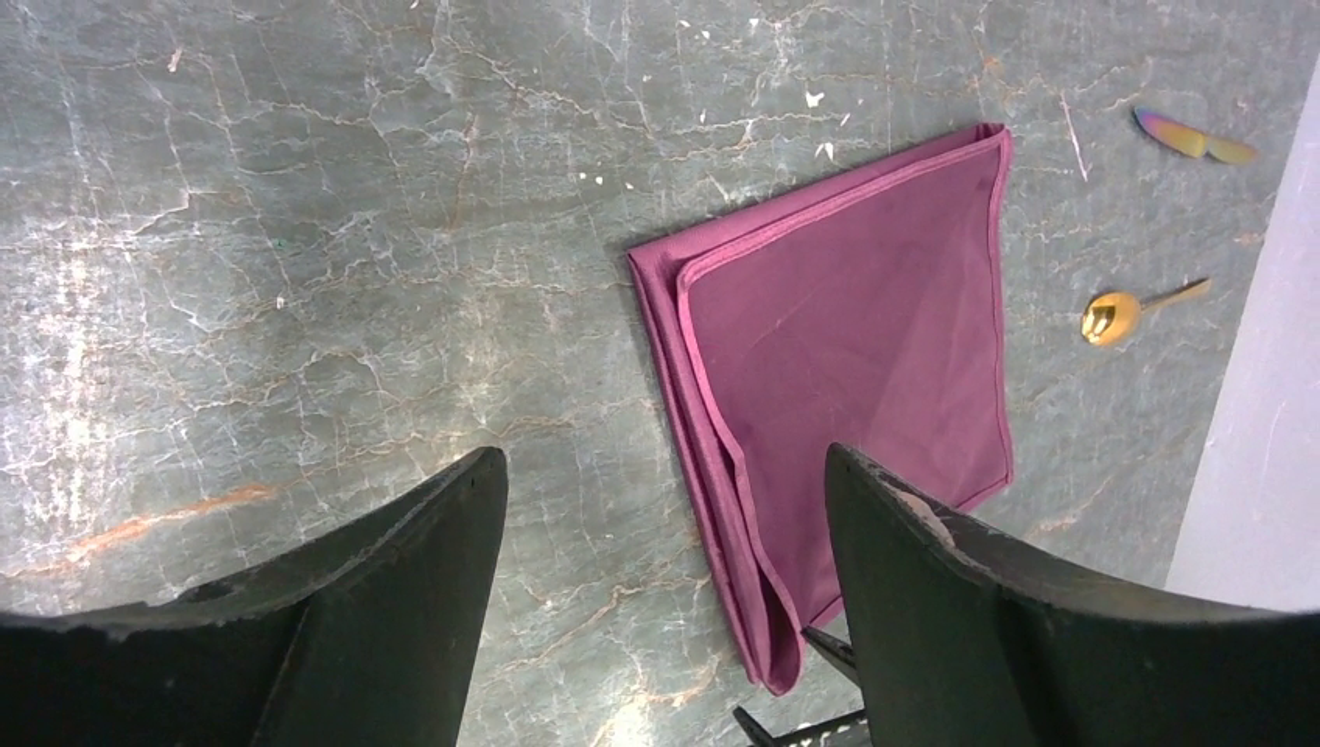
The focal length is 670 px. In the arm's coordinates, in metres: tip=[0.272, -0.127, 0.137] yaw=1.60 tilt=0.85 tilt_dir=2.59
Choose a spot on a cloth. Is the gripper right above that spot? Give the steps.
Cloth: at (822, 310)
Spot straight below the gripper: (485, 367)
Gap right in the image ≈ 0.170 m
Gap up in the image ≈ 0.011 m
Image right, in the arm's axes = (cos(yaw), sin(yaw)) = (cos(1.60), sin(1.60)) = (-0.029, 1.000)
Image up, in the arm's axes = (-sin(yaw), cos(yaw)) = (-1.000, -0.029)
Move = gap right × image right + gap up × image up = 0.170 × (-0.029, 1.000) + 0.011 × (-1.000, -0.029) = (-0.016, 0.170) m
Target = tip + move = (0.272, -0.127) + (-0.016, 0.170) = (0.256, 0.043) m
Distance to move = √((-0.016)² + 0.170²) = 0.171 m
Lined up (within 0.02 m)? 0.171 ≥ 0.02, so no
